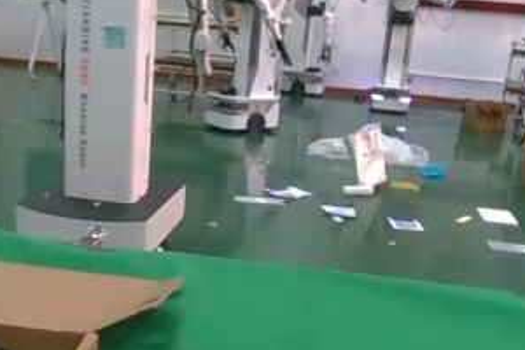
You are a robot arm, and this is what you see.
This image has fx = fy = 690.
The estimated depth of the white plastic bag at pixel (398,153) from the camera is 4698 millimeters.
